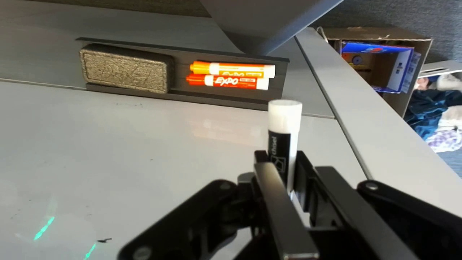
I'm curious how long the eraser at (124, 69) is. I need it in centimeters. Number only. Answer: 13.4
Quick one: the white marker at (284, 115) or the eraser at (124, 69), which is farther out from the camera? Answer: eraser
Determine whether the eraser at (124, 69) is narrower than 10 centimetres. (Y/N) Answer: Y.
